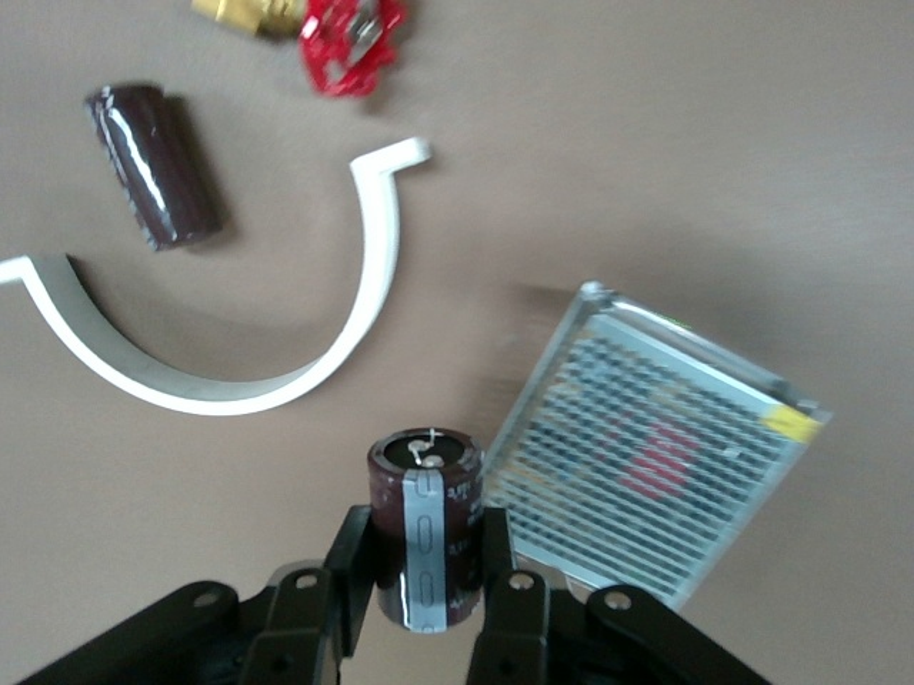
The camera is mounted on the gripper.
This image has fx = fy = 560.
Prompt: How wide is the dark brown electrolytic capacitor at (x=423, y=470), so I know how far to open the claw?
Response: 2.8 cm

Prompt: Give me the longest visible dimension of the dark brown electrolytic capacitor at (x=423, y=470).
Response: 5.4 cm

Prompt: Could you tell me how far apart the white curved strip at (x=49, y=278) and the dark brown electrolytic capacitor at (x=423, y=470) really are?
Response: 20.7 cm

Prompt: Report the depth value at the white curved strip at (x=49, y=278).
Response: 24.0 cm

